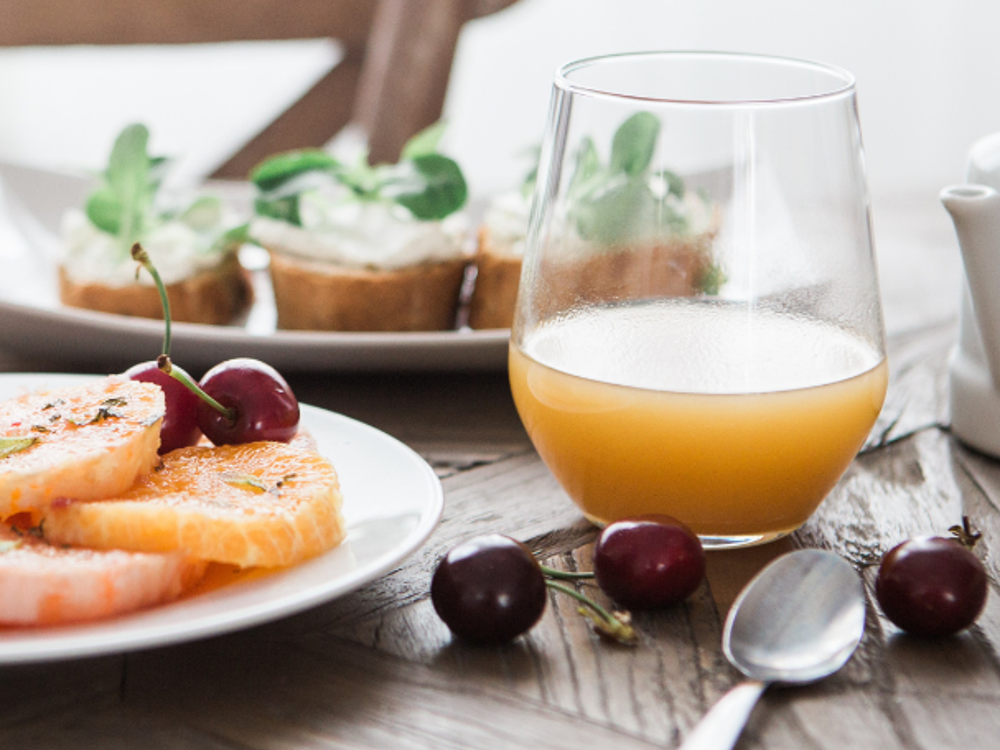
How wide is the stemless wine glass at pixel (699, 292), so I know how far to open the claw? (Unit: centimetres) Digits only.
7.6
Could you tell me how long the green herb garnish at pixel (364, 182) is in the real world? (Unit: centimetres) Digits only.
6.2
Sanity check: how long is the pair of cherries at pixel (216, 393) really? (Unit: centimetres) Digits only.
5.4
